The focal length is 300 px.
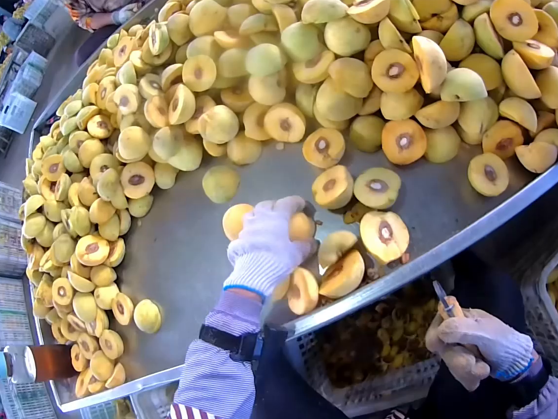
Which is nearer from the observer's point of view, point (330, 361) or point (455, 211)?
point (455, 211)

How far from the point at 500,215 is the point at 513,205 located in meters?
0.027

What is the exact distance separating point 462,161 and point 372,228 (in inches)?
7.37

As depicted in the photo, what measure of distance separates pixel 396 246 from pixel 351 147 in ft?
0.609

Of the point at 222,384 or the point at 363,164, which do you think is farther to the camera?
the point at 363,164

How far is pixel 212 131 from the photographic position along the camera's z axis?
476mm

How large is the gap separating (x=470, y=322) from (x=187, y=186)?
0.522 meters

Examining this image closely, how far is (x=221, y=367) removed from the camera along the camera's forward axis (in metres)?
0.292

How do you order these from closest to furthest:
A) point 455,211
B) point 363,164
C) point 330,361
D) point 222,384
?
point 222,384
point 455,211
point 363,164
point 330,361

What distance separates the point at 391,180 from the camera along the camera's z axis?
40.1cm

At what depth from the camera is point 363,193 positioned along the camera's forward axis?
0.402 meters

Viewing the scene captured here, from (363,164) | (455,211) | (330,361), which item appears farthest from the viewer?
(330,361)

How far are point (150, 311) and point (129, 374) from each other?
0.193 metres

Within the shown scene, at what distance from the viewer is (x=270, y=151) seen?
1.704 ft

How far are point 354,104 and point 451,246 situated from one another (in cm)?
24.2

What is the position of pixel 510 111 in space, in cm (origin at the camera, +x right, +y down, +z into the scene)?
(30.9, -13.7, 30.4)

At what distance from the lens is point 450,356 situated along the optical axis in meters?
0.260

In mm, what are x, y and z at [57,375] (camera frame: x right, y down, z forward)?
(-607, 441, 566)

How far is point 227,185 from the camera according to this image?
515mm

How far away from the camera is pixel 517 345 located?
23.1cm

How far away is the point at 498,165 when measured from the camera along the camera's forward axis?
34.0cm

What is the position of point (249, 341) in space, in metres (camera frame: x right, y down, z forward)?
(-0.033, 0.149, 0.318)
